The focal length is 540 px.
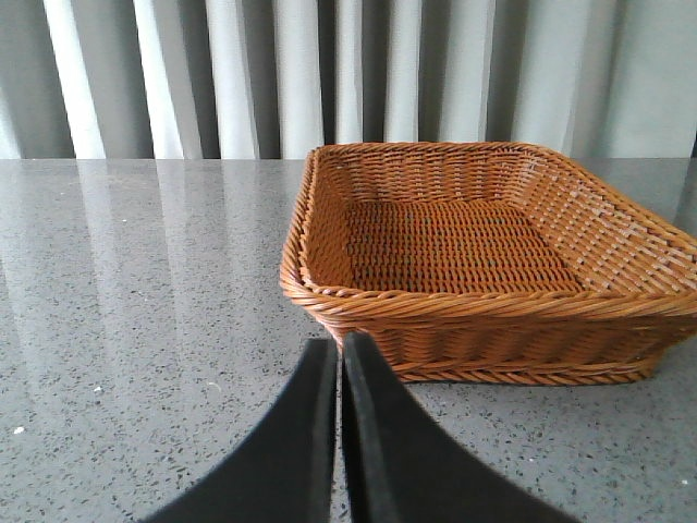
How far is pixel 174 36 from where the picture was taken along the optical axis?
0.694 meters

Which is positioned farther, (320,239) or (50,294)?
(50,294)

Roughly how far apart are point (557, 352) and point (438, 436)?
0.773ft

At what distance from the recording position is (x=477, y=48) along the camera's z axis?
70.2 cm

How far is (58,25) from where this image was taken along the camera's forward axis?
2.224 ft

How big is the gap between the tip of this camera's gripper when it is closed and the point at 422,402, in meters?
0.191

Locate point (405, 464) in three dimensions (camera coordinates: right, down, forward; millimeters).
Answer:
(7, 28, 68)

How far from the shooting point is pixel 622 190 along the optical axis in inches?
24.95

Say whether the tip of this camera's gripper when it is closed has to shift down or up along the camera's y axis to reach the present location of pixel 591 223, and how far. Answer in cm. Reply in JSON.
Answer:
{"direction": "up", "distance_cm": 4.5}

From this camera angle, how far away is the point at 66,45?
0.685m

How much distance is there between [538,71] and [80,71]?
0.599 m

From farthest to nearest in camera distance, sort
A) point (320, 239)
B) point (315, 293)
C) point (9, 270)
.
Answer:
point (9, 270)
point (320, 239)
point (315, 293)

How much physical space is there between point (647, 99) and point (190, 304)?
0.669m

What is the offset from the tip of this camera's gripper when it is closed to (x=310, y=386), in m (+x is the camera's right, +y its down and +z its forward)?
(-0.006, -0.009, -0.027)

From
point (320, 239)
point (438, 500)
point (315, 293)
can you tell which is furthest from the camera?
point (320, 239)

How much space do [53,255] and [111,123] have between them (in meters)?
0.331

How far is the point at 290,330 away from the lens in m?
0.358

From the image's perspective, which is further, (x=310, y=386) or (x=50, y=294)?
(x=50, y=294)

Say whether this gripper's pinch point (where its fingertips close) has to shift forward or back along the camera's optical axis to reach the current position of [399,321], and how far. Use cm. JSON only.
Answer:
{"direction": "forward", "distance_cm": 14.5}

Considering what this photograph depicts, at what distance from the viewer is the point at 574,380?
11.96 inches

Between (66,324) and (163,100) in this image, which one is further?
(163,100)

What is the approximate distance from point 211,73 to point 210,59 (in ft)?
0.060

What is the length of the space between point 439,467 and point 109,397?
0.276m

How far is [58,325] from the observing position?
36.2 centimetres

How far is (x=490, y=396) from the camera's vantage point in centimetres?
29.9

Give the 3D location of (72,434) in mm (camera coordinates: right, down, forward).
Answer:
(-138, 97, 271)

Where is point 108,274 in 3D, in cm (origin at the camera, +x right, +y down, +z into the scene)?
(-19.1, 2.7, 43.0)
